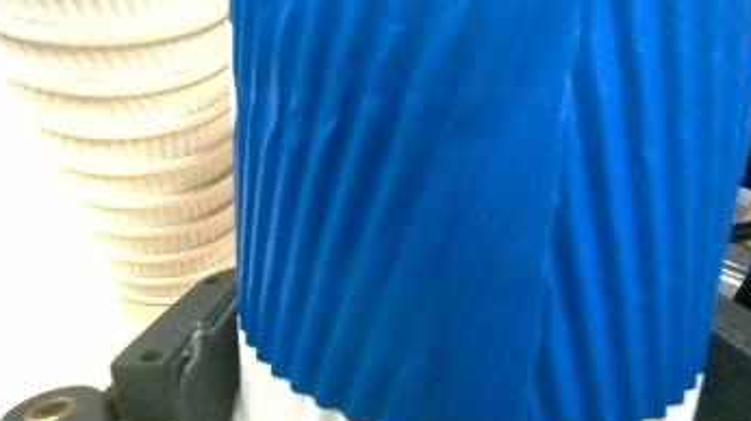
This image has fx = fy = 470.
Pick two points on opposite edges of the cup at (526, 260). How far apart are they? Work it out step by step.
Actual size ≈ 5.9 cm
Opposite edges: (239, 260), (721, 260)
Size in pixels = 721 − 239 = 482 px
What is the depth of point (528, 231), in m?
0.045
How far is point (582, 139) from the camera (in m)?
0.042
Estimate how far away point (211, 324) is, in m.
0.075
